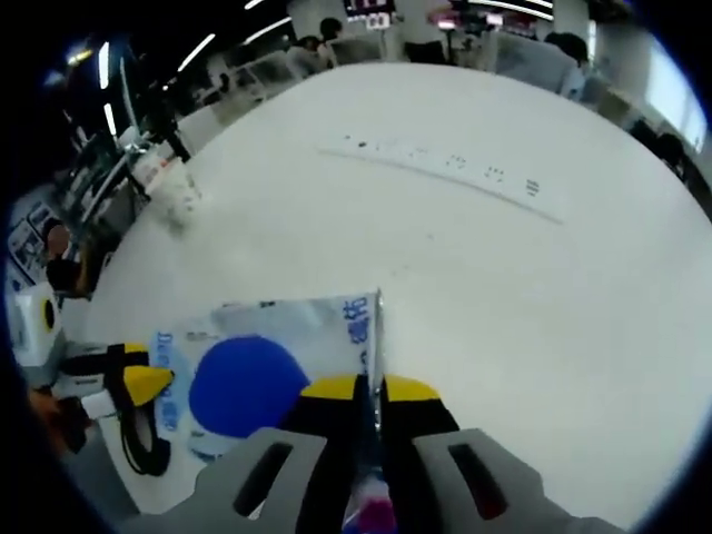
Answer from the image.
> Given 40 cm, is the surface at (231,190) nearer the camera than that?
Yes
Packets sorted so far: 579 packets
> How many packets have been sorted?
So far, 579 packets have been sorted.
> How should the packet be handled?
Pinch it gently by its edge, since the thin plastic could crumple or tear.
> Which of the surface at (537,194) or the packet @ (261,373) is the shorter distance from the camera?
packet @ (261,373)
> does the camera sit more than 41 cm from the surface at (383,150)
No
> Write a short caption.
A gripper reaches for the edge of a blue and white plastic packet on a white table.
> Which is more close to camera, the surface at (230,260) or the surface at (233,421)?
surface at (233,421)
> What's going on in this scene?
A gripper with black and yellow fingertips is at the edge of a plastic packet with a large blue patch, lying on a white table. A long white strip with dark markings lies further back, and another gripper-like device is at the left. Behind the table is a busy indoor room with people, screens and strip lights.
